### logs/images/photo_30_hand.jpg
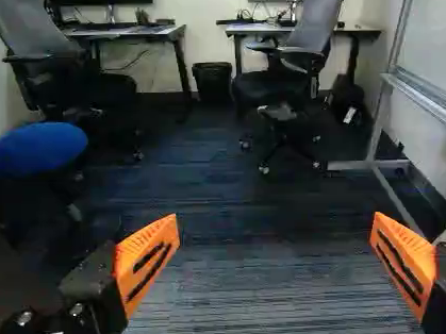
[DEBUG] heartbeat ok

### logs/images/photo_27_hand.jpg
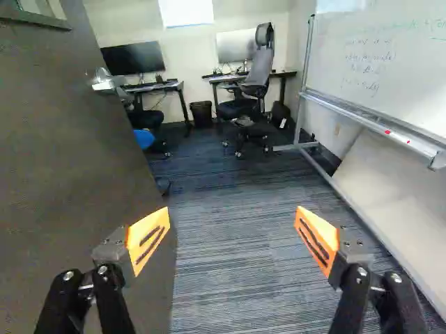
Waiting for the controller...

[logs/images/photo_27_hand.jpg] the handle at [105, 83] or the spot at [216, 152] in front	The handle at [105, 83]
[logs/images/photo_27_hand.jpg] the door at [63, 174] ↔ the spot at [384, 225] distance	1.50 m
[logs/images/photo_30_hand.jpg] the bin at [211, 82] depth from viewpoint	2.53 m
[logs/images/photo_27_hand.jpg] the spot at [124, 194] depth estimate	0.57 m
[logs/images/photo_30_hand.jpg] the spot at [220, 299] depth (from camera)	1.05 m
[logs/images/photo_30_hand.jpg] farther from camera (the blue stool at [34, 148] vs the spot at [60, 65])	The spot at [60, 65]
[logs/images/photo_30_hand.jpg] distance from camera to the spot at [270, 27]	2.04 m
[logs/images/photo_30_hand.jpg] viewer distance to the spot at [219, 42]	2.49 m
